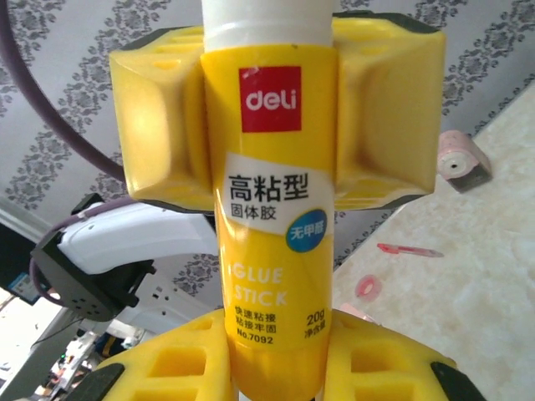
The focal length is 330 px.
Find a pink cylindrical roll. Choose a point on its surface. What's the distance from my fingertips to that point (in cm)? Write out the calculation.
Where the fingertips would meet: pixel (269, 328), depth ≈ 9.3 cm
Pink cylindrical roll: pixel (462, 163), depth ≈ 50.4 cm
Ahead = object depth − fingertip depth = 50.4 − 9.3 = 41.1 cm
Right of the fingertips ≈ 30.1 cm
Down from the fingertips ≈ -9.8 cm
Straight-line distance = √(ahead² + right² + down²) = √(41.1² + 30.1² + (-9.8)²) = 51.9 cm
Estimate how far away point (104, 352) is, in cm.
294.8
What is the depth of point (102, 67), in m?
0.604
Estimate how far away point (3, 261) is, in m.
0.764
